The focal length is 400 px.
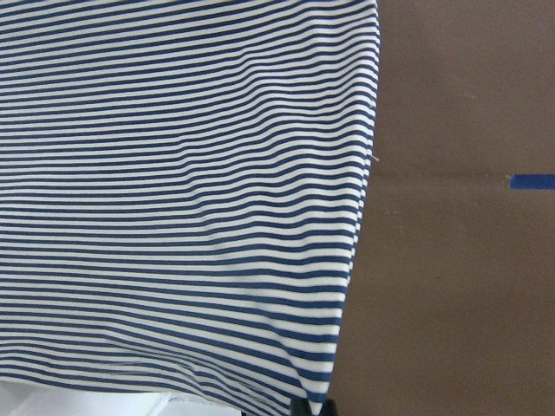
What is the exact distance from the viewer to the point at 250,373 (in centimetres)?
17.8

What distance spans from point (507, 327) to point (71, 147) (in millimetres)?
325

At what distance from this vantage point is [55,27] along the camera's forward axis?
26.7cm

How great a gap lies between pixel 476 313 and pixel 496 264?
0.039m

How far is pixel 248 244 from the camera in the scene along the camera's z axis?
0.200m

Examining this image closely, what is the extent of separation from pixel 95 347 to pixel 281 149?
0.484ft

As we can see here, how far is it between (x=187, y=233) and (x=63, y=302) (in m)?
0.085

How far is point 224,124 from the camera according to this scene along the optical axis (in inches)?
9.54

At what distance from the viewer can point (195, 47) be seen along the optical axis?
261mm

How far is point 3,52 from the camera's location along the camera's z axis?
274 mm

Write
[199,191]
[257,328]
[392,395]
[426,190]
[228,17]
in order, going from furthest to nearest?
[392,395], [426,190], [228,17], [199,191], [257,328]

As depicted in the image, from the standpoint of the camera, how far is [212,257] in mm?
211

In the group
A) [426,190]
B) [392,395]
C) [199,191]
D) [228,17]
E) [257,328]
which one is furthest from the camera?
[392,395]

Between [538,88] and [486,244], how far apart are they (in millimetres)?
106

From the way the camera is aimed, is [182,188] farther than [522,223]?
No

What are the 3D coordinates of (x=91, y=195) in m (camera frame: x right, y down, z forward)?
(-0.115, -0.007, 0.247)

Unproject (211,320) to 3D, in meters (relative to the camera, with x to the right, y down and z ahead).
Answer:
(-0.033, 0.055, 0.195)

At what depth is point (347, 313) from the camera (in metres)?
0.312

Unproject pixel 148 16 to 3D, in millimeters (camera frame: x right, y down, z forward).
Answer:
(-85, -124, 261)

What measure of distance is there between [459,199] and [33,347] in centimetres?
28.3

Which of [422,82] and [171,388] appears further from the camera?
[422,82]

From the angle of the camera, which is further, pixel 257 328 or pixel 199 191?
pixel 199 191

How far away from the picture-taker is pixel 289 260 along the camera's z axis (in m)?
0.186
